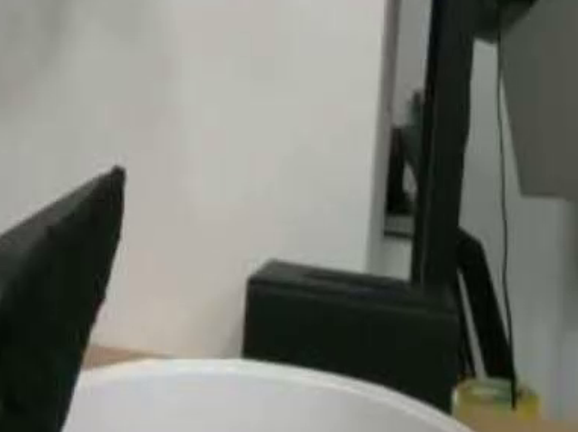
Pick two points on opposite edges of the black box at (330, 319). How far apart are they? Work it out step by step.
Real size: about 20.0 cm
Endpoints: (247, 297), (459, 355)
Size in the image = sqrt((459 - 247)^2 + (355 - 297)^2) = 220 px
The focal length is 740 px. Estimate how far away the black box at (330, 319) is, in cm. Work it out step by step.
Distance from the camera = focal length * real size / size in the image = 740 * 20.0 / 220 = 67.3 cm
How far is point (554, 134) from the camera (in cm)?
196.7
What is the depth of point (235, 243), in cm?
82.5
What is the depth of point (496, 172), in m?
2.89
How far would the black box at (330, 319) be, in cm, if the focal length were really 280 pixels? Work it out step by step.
Distance from the camera = focal length * real size / size in the image = 280 * 20.0 / 220 = 25.5 cm
